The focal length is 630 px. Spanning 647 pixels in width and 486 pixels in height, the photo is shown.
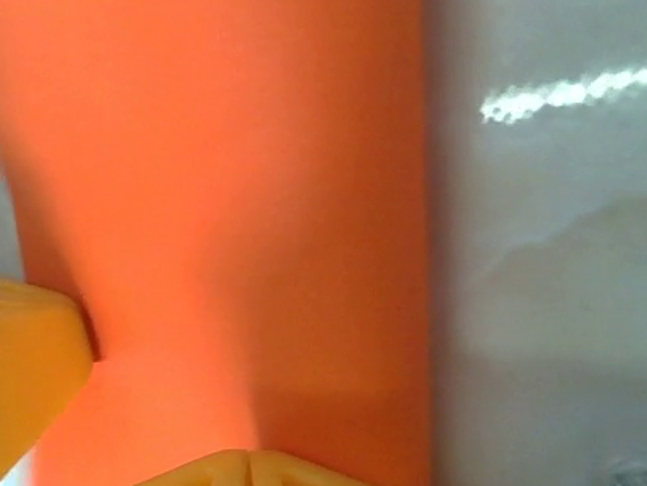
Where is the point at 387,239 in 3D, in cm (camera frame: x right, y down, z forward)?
(0.7, 0.0, 7.3)

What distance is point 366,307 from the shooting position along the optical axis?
7.7 cm

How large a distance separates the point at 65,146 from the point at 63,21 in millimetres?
21

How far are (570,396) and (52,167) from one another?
0.290ft

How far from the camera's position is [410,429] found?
0.263 ft

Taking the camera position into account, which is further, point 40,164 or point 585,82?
point 40,164

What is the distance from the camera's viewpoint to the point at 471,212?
0.071 m

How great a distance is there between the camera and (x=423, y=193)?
0.071 m

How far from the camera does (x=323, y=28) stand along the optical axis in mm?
70

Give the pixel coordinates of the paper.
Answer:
(217, 138)

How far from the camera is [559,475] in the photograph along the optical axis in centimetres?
7.3

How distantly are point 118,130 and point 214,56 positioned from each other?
0.078ft

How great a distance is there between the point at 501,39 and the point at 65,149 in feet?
0.239

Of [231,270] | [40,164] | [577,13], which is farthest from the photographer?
[40,164]

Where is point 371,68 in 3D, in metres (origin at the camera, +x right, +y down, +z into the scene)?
(0.005, -0.019, 0.069)

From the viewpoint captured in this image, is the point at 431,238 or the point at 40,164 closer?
the point at 431,238

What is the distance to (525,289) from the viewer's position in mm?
70

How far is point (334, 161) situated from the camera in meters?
0.073
